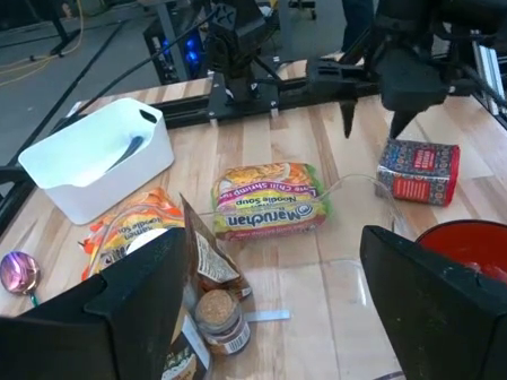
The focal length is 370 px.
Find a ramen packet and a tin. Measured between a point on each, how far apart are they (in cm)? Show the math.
Ramen packet: at (269, 203), depth ≈ 41.7 cm
Tin: at (419, 170), depth ≈ 41.1 cm
Difference in the image plane ≈ 17.3 cm
Depth difference = 41.7 - 41.1 = 0.6 cm
Distance = √(difference in the image plane² + depth difference²) = √(17.3² + 0.6²) = 17.3 cm
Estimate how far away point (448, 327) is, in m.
0.07
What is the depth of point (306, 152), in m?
0.54
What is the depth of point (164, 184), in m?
0.55
